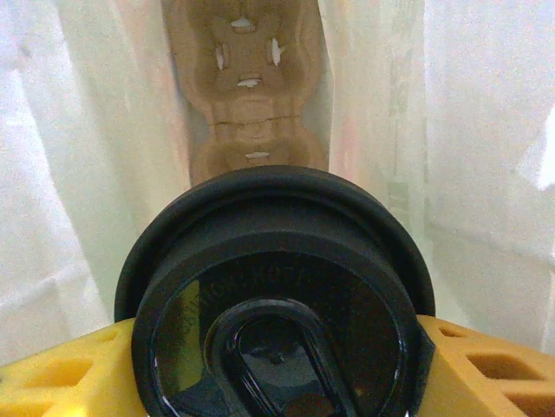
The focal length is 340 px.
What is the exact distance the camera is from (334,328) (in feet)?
0.256

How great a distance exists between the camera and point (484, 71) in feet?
0.971

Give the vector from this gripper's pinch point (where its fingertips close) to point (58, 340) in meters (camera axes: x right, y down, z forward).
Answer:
(-0.227, 0.103, 0.262)

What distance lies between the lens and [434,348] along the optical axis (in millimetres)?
73

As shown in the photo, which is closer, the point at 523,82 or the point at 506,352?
the point at 506,352

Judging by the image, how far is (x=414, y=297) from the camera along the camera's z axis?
0.312ft

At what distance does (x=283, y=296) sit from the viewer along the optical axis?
7.6cm

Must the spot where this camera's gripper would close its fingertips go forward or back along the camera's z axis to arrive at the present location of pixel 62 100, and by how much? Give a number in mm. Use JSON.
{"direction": "forward", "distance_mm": 197}

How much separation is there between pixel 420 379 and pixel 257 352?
40mm

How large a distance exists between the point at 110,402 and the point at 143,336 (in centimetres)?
1.3

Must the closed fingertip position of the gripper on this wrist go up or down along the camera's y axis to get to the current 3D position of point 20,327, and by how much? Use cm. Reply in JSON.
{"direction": "down", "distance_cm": 8.6}

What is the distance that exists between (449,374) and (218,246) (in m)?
0.053

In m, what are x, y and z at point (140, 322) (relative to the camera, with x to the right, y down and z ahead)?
(-0.029, 0.025, 0.074)

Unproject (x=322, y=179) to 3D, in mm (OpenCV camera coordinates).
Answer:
(12, -8, 85)

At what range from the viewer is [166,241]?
0.291ft

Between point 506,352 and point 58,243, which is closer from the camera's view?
point 506,352

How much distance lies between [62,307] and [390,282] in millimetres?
372

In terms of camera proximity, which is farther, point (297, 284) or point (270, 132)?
point (270, 132)

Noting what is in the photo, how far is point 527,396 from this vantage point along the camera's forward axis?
0.058 meters

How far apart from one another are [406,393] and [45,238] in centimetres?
35.0

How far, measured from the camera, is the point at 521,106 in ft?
0.999

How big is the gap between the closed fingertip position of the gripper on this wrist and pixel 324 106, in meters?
0.248

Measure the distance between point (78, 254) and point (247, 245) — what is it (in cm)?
32.2

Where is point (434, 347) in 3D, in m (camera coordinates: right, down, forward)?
(0.035, 0.030, 0.073)

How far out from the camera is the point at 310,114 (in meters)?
0.301
